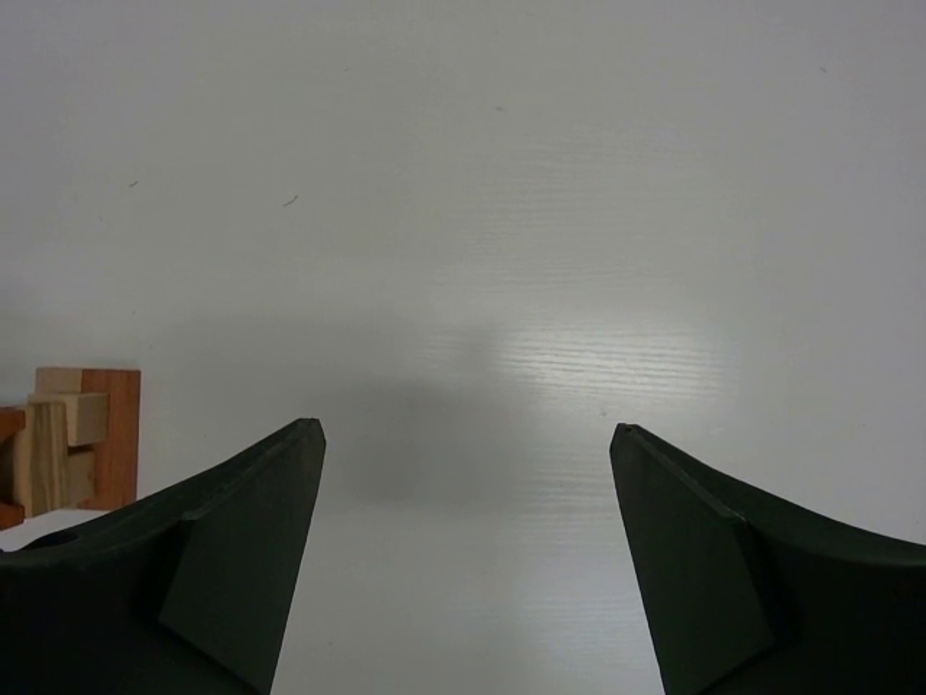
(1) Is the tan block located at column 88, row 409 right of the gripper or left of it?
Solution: Left
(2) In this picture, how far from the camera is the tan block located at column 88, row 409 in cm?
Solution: 33.8 centimetres
